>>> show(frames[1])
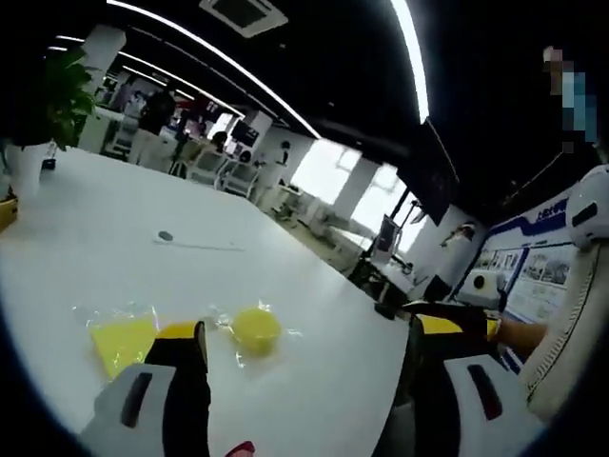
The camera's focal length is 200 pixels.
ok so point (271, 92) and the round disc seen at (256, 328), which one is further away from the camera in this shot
point (271, 92)
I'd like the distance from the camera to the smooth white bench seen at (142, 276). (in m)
0.26 m
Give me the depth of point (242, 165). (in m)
2.99 m
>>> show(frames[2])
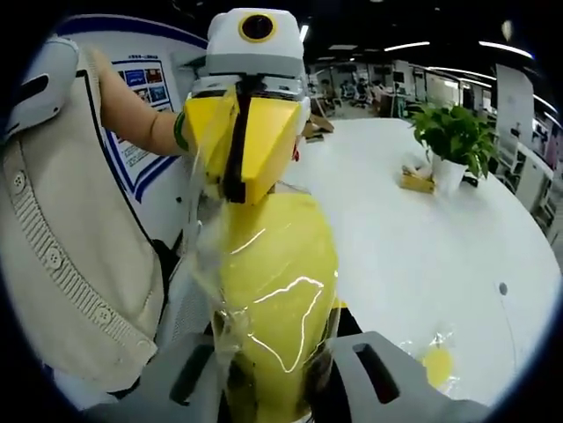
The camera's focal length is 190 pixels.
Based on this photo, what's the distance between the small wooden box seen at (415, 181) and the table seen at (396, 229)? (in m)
0.23 m
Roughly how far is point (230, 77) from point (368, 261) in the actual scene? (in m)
0.42 m
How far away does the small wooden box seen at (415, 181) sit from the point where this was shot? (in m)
0.52 m
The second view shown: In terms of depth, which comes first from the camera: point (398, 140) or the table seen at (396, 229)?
the table seen at (396, 229)
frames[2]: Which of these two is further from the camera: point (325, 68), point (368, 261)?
point (325, 68)
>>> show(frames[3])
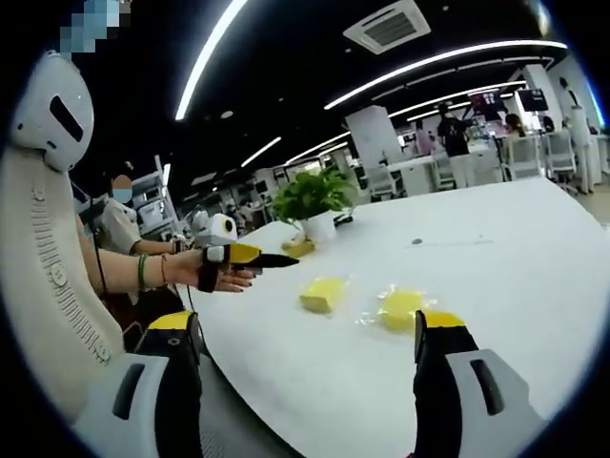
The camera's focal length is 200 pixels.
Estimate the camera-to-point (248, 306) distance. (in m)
0.57 m
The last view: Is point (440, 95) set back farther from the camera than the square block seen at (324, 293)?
yes
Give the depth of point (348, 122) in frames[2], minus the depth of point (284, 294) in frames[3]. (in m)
0.83 m
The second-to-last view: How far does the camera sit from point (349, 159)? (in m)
0.81 m
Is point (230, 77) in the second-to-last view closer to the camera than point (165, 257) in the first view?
yes
